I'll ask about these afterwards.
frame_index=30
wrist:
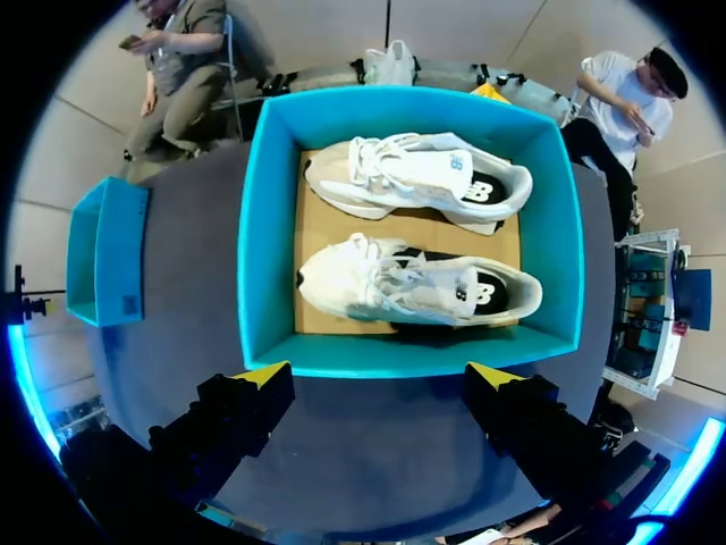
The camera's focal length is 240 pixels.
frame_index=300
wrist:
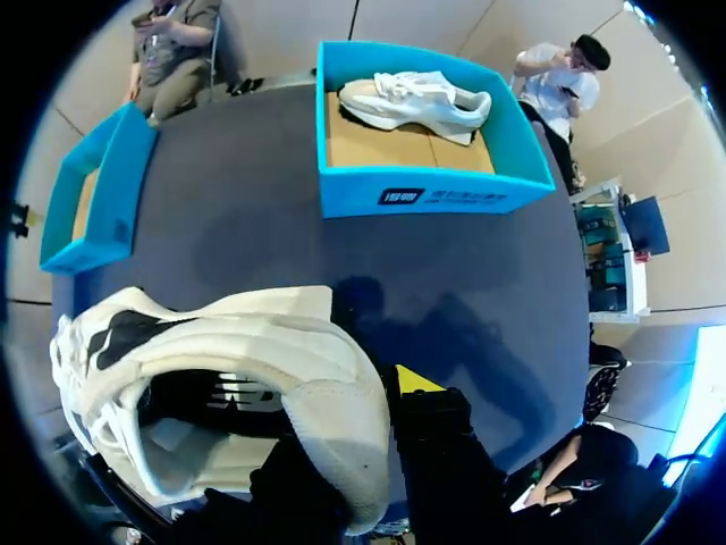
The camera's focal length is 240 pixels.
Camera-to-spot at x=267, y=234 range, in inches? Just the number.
13.3
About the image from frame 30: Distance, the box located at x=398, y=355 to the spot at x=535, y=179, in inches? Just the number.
12.3
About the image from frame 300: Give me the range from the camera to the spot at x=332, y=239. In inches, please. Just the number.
14.1
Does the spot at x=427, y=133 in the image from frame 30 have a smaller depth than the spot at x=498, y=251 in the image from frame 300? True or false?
true
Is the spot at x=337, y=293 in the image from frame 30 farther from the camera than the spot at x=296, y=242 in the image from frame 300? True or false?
false
